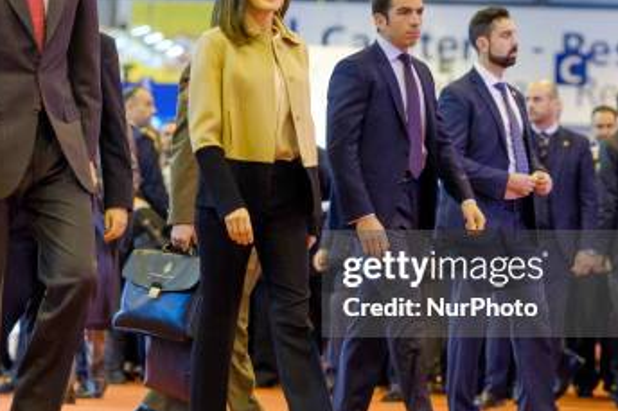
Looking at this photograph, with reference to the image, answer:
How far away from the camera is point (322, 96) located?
17.8 m

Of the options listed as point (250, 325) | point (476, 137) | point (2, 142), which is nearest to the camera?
point (2, 142)

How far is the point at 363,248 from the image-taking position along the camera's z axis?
6.01 meters

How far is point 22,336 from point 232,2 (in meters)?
2.42

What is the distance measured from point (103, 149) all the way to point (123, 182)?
21 centimetres

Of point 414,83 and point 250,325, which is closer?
point 414,83

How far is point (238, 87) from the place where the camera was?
16.8 ft

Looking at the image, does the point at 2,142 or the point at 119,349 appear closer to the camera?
the point at 2,142

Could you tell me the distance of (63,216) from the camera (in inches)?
187

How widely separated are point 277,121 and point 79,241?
0.68 metres

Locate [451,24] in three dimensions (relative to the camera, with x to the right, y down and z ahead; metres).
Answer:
(2.07, -2.63, 28.19)

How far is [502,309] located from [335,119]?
146 cm

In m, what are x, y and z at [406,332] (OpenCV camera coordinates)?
(0.33, 0.43, 6.62)

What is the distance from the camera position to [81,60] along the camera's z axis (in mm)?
4902

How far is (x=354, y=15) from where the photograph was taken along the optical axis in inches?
1114

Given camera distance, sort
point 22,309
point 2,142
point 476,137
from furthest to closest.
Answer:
point 476,137 > point 22,309 > point 2,142

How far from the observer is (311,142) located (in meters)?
5.14

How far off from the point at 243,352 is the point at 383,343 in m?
0.51

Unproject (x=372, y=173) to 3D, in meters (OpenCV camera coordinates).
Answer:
(0.21, -0.11, 6.49)

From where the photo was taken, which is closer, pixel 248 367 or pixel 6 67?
pixel 6 67

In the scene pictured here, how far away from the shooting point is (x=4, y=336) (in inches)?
263

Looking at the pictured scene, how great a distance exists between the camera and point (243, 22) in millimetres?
5144

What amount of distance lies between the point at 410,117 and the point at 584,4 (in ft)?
84.2
